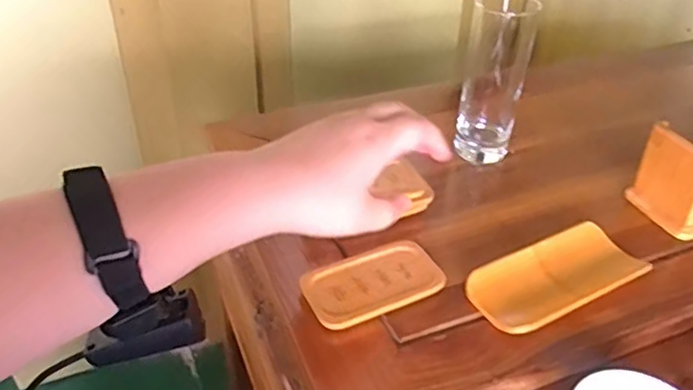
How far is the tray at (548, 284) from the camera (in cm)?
48.7
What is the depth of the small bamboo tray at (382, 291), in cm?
47.9
